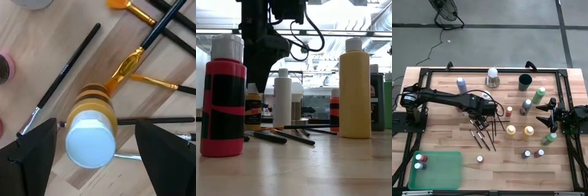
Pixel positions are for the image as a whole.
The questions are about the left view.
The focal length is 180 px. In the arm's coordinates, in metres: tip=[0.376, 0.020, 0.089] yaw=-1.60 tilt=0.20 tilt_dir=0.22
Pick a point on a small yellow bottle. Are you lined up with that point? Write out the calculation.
Small yellow bottle: pixel (90, 128)
Where the gripper would land: (97, 130)
Error right in the picture ≈ -0.003 m
Error up in the picture ≈ 0.007 m
Picture right, in the arm's axes = (cos(yaw), sin(yaw)) = (cos(-1.60), sin(-1.60)) = (-0.029, -1.000)
Picture up, in the arm's axes = (-sin(yaw), cos(yaw)) = (1.000, -0.029)
Move = error right × picture right + error up × picture up = -0.003 × (-0.029, -1.000) + 0.007 × (1.000, -0.029) = (0.007, 0.003) m
Goal = tip + move = (0.376, 0.020) + (0.007, 0.003) = (0.383, 0.023) m
Length of the move = √(0.007² + 0.003²) = 0.008 m
Lined up (within 0.02 m)? 0.008 < 0.02, so yes
